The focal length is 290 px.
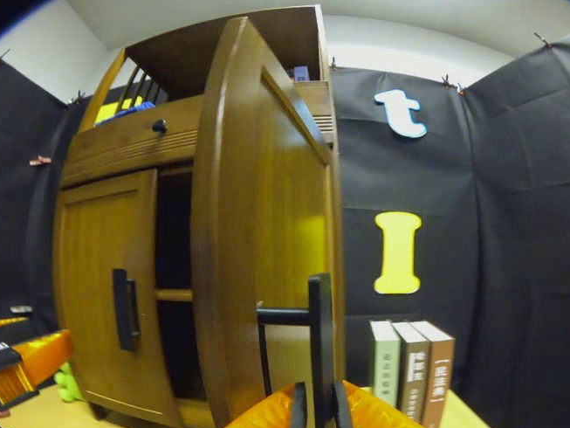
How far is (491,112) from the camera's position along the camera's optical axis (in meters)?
0.896

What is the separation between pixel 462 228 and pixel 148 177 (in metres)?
1.068

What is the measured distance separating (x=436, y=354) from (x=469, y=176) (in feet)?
3.084

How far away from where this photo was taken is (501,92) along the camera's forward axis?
0.813 meters

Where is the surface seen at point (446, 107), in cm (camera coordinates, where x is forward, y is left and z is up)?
(107.6, -72.8, 60.9)

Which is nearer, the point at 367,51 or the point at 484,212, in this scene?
the point at 484,212

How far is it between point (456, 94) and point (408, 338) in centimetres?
133.3

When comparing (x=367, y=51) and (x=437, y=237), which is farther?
(x=367, y=51)

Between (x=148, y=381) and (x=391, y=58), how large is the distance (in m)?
1.810

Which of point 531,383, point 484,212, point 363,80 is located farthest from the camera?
point 363,80

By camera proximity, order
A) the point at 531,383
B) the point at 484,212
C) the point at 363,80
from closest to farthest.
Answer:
the point at 531,383, the point at 484,212, the point at 363,80

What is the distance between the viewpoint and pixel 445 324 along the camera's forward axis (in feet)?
2.891

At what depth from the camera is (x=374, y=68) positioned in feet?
4.081

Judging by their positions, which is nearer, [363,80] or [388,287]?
[388,287]

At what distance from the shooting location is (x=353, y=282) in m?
0.952

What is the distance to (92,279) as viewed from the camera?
1.346 ft

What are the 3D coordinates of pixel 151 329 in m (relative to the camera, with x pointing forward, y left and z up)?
(0.384, 0.225, -0.202)

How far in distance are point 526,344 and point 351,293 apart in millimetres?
704

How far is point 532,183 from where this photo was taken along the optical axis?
692 millimetres

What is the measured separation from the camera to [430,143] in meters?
1.029

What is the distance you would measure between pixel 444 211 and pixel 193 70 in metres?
1.106

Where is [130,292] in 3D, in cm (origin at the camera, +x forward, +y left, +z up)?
(38.2, 25.0, -12.9)

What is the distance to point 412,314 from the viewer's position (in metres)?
0.904
